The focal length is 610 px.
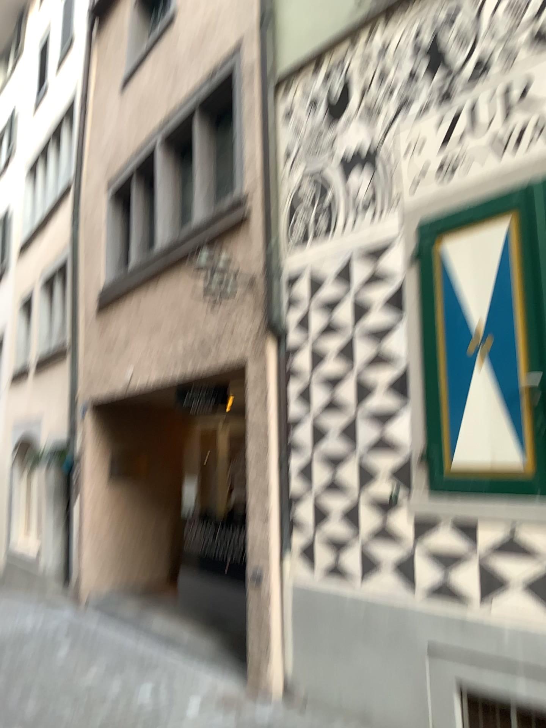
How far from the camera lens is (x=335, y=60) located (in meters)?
4.29

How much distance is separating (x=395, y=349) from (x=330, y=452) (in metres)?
0.83

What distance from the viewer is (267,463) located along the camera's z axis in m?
4.46

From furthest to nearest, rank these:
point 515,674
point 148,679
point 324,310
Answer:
point 148,679, point 324,310, point 515,674

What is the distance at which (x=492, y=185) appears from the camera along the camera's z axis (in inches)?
132

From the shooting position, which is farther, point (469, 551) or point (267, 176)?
point (267, 176)

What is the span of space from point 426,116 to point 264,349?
1.93 meters

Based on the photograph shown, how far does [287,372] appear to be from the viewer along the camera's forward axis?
4.39 metres

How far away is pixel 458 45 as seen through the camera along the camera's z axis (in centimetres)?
355

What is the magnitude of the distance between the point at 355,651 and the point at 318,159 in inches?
129

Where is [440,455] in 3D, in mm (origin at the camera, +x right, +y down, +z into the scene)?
(934, 522, 3412)

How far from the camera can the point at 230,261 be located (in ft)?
16.3

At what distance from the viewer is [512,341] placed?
10.3ft

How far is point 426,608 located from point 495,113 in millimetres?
2748

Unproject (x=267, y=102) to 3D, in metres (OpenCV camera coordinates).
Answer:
(-0.05, -2.06, 4.82)

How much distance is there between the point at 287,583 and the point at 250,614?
1.56ft

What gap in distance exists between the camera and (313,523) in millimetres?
4098

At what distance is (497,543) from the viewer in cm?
311

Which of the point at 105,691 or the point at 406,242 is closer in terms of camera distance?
the point at 406,242

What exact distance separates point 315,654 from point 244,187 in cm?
347

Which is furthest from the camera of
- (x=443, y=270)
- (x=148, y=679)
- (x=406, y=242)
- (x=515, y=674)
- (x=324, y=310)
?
(x=148, y=679)

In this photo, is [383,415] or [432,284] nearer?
[432,284]

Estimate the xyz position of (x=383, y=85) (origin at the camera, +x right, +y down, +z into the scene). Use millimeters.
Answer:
(712, -1794, 3949)
